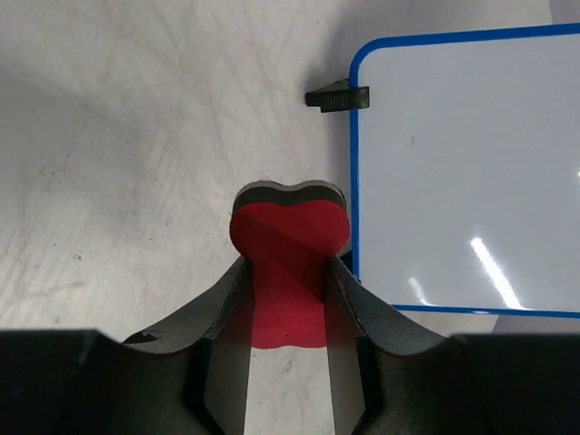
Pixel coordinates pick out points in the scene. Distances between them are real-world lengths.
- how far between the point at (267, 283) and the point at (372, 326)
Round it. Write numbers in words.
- six centimetres
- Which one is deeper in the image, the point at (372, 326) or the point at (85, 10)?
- the point at (85, 10)
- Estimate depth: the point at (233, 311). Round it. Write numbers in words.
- nine centimetres
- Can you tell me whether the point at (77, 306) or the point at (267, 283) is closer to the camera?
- the point at (267, 283)
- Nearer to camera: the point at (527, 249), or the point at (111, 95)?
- the point at (111, 95)
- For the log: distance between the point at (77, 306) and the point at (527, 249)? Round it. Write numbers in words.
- thirty centimetres
